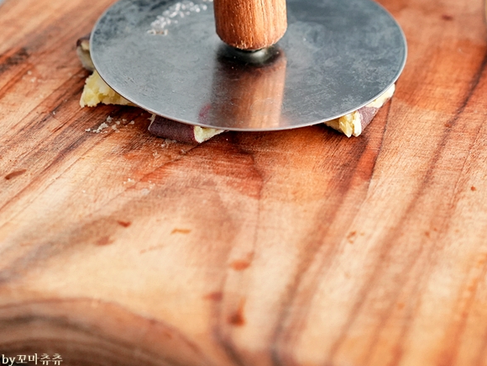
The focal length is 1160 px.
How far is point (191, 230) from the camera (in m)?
0.329
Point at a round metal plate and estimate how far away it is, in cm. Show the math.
Location: (241, 83)
Endpoints: (92, 53), (405, 58)
Size in the image = sqrt((405 - 92)^2 + (58 - 53)^2) = 313 px
Real size: about 10.0 cm
Distance from the camera = focal length * real size / size in the image = 1160 * 10.0 / 313 = 37.1 cm
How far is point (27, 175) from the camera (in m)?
0.346
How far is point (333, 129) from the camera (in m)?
0.366
